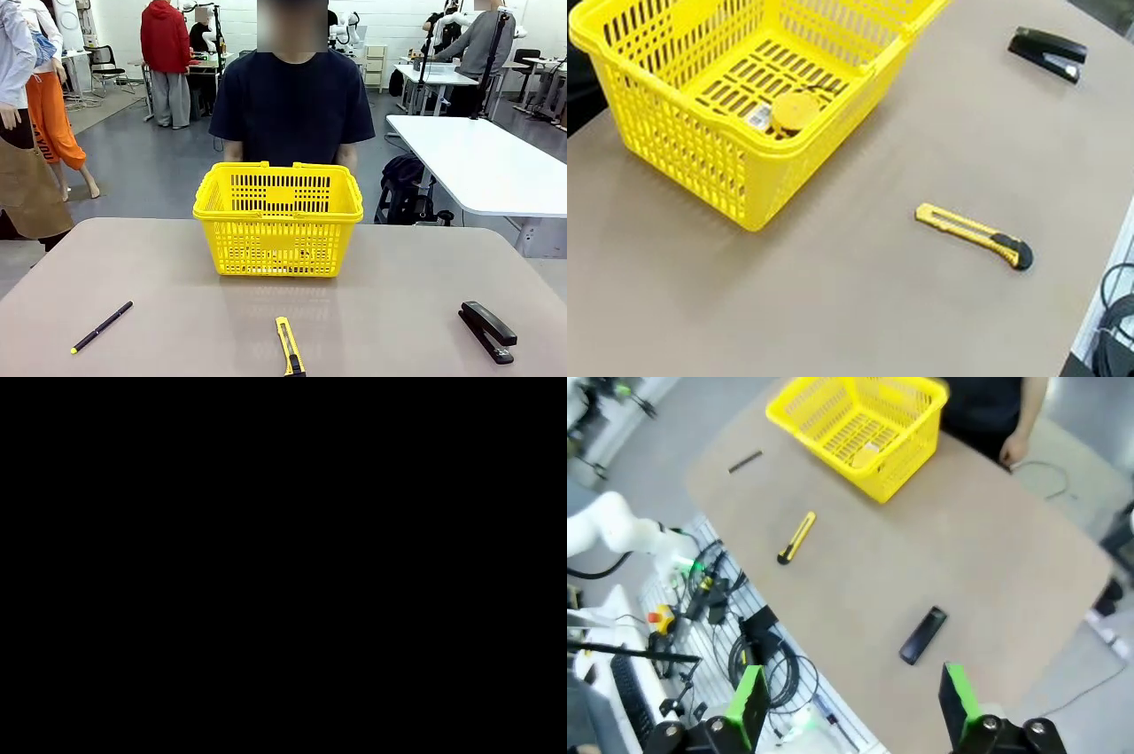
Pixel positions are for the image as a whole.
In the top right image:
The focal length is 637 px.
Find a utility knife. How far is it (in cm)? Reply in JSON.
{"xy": [976, 235], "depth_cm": 69.8}
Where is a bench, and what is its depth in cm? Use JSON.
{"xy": [759, 327], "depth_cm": 61.6}
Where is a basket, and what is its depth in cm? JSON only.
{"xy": [671, 130], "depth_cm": 57.5}
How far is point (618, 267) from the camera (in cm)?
62.7
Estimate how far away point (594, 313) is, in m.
0.598
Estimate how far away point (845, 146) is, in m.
0.748
